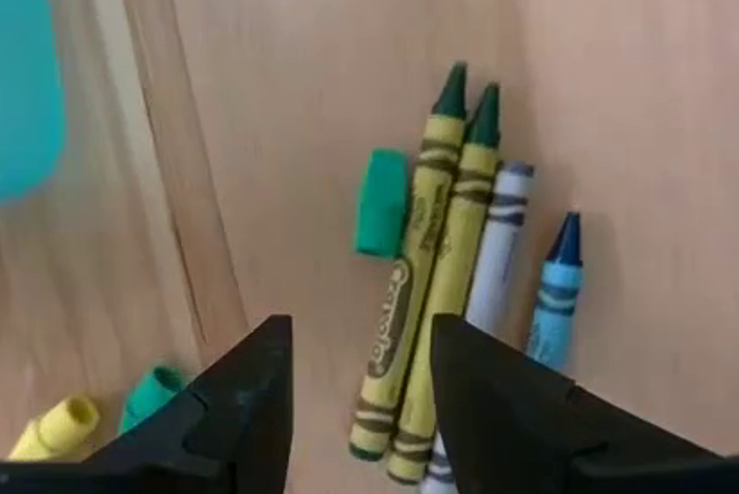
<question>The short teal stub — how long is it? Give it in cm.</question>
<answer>It's 2.4 centimetres long.</answer>
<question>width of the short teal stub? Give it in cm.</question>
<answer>Maybe 1.1 centimetres.</answer>
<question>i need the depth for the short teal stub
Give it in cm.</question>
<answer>The short teal stub sits about 13.2 centimetres away.</answer>
